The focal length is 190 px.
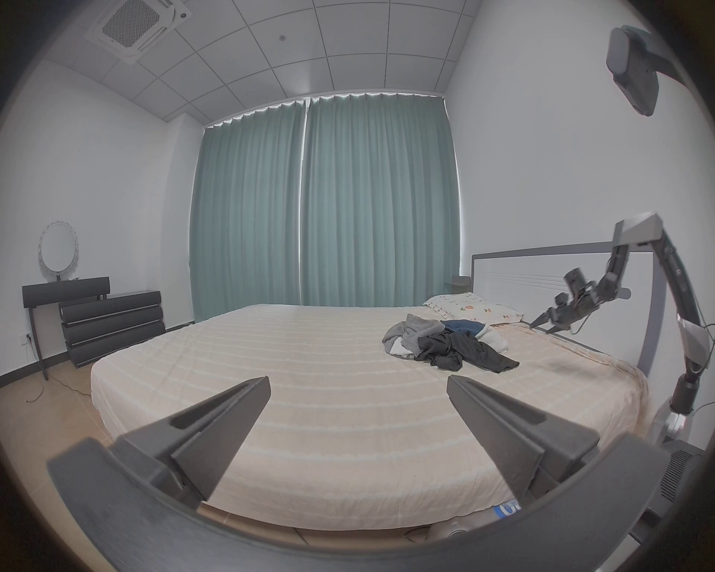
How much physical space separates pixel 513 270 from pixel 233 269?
105.31 inches

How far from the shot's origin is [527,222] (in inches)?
34.83

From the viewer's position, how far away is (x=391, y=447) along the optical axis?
11.77 inches

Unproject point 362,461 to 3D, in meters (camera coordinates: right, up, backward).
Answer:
(0.011, -0.314, -0.270)

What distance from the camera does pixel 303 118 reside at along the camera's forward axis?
182.9 cm

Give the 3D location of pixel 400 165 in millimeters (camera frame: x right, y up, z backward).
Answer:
(464, 1276, -1829)

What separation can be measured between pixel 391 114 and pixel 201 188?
260.4 centimetres

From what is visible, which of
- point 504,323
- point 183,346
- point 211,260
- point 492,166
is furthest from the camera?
point 211,260

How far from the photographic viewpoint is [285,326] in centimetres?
105.7

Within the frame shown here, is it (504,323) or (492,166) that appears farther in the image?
(492,166)

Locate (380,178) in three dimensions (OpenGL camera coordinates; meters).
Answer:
(0.246, 1.113, -1.858)

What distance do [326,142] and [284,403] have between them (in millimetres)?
2378

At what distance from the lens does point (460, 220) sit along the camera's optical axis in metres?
1.812

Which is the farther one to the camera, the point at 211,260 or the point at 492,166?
the point at 211,260

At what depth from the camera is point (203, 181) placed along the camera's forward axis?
199.1 centimetres

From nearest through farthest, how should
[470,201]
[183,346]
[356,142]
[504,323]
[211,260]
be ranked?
[183,346] < [504,323] < [470,201] < [356,142] < [211,260]

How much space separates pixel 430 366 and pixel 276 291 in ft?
6.043

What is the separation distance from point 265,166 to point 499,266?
2545 millimetres

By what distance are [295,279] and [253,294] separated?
560 mm

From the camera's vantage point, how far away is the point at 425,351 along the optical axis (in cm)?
64.8

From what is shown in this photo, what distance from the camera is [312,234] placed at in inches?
77.14

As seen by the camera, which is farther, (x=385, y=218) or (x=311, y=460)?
(x=385, y=218)

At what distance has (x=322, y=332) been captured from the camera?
3.212ft
